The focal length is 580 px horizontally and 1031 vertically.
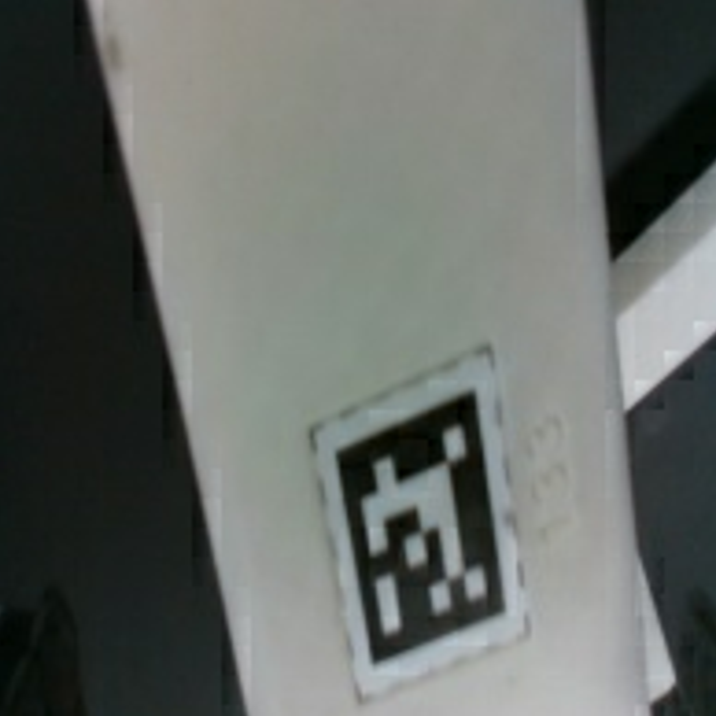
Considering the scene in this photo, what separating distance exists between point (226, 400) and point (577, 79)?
0.172 ft

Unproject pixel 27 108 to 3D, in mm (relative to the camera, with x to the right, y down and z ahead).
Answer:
(-141, -60, 246)

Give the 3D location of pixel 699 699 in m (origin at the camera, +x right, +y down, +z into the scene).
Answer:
(0.044, 0.025, 0.076)

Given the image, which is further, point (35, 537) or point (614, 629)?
point (35, 537)

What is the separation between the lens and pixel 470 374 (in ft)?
0.263

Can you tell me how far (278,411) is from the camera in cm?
8.2

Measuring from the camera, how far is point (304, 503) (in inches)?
3.31

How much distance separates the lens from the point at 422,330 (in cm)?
8.0

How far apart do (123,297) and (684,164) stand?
0.237m

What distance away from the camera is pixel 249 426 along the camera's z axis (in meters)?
0.083

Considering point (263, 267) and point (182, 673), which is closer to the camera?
point (263, 267)

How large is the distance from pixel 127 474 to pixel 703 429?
25.9 cm

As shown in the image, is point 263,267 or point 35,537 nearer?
point 263,267

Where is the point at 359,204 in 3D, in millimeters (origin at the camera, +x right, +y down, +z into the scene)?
(0, -12, 78)

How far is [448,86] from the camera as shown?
0.075 m

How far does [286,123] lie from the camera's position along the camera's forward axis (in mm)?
76

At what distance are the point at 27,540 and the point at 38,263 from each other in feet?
0.266

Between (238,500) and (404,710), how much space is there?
0.031 m

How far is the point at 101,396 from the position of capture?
269 mm

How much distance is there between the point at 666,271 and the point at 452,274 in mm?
173

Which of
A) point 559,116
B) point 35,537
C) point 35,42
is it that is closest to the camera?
point 559,116

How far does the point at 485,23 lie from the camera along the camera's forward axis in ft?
0.242

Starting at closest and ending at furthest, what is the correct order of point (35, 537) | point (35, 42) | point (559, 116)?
point (559, 116) → point (35, 42) → point (35, 537)
